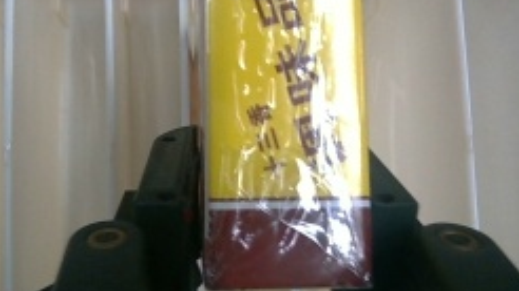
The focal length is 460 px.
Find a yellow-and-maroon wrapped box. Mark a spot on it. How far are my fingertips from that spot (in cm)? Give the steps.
Where the fingertips would meet: at (252, 182), depth ≈ 11.4 cm
Yellow-and-maroon wrapped box: at (285, 98), depth ≈ 7.3 cm
Forward = object depth - fingertip depth = 7.3 - 11.4 = -4.1 cm
Right of the fingertips ≈ 0.2 cm
Down from the fingertips ≈ -1.6 cm
Distance = √(forward² + right² + down²) = √((-4.1)² + 0.2² + (-1.6)²) = 4.4 cm
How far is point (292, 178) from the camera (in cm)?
7.3
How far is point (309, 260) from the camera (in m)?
0.07
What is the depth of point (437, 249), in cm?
7.0
